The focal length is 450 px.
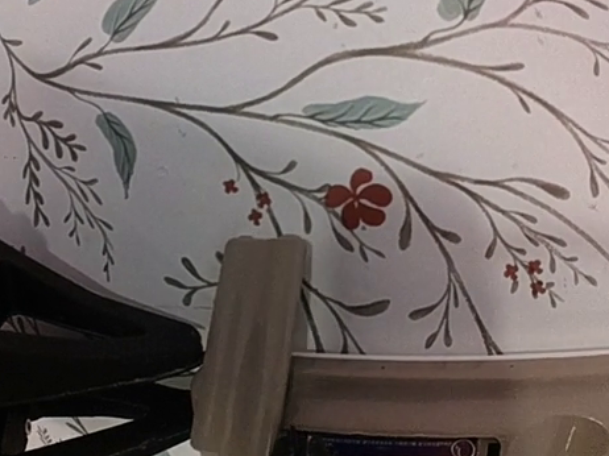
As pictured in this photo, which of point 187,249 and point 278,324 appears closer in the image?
point 278,324

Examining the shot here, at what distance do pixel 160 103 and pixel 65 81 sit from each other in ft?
0.129

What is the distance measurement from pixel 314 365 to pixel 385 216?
4.0 centimetres

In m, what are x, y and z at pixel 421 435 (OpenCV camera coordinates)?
(0.026, 0.047, 0.092)

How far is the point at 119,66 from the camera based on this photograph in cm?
12.1

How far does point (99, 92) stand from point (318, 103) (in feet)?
0.225

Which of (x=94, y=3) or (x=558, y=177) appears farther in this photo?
(x=94, y=3)

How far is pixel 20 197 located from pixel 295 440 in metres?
0.123

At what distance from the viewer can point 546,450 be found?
0.281 ft

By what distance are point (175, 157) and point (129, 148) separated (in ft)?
0.053

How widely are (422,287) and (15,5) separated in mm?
169

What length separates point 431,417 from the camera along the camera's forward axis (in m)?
0.092

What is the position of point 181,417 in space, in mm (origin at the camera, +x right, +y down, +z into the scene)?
(-34, 53, 116)

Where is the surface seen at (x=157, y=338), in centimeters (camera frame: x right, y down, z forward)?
(-3.8, 2.9, 11.0)

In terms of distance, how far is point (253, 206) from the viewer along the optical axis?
0.383 ft

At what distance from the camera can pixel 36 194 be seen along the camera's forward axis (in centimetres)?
13.4

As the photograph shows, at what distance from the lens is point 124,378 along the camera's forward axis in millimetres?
98

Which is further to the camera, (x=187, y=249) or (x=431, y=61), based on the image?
(x=187, y=249)

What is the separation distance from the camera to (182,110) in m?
0.118

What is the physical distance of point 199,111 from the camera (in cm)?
11.7

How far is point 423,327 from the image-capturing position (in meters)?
0.111
